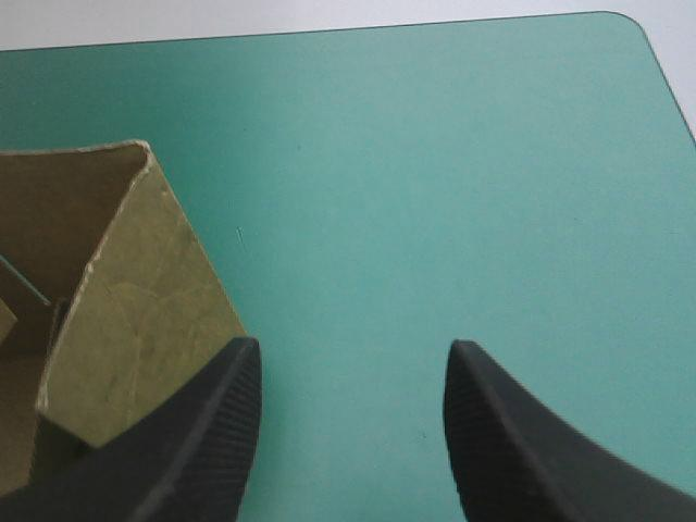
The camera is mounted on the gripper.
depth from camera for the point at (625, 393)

Roughly 33.0 cm

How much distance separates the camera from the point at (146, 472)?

Roughly 6.9 cm

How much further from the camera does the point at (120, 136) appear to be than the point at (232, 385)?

Roughly 37.2 cm

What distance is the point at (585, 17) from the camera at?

Roughly 50.3 cm

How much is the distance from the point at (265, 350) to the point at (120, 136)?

Roughly 24.1 cm

